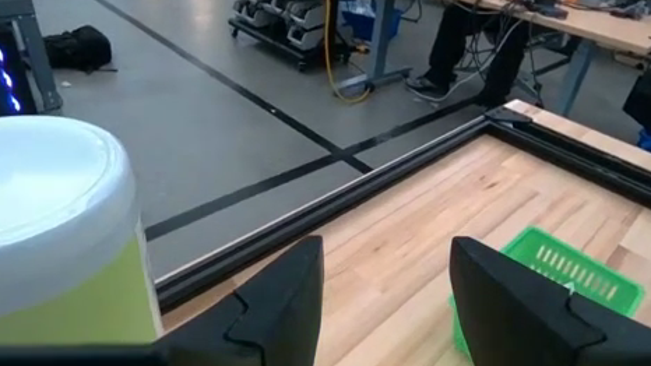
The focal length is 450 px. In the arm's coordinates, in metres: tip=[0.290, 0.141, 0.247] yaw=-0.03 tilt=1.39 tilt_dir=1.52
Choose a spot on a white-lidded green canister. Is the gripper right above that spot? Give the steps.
White-lidded green canister: at (18, 233)
Spot straight below the gripper: below the image
Error right in the image ≈ -0.122 m
Error up in the image ≈ 0.041 m
Image right, in the arm's axes = (cos(yaw), sin(yaw)) = (cos(-0.03), sin(-0.03)) = (1.000, -0.030)
Image up, in the arm's axes = (-sin(yaw), cos(yaw)) = (0.030, 1.000)
Move = error right × image right + error up × image up = -0.122 × (1.000, -0.030) + 0.041 × (0.030, 1.000) = (-0.121, 0.045) m
Goal = tip + move = (0.290, 0.141) + (-0.121, 0.045) = (0.169, 0.186) m
Distance to move = √((-0.121)² + 0.045²) = 0.129 m
Lined up (within 0.02 m)? 0.129 ≥ 0.02, so no
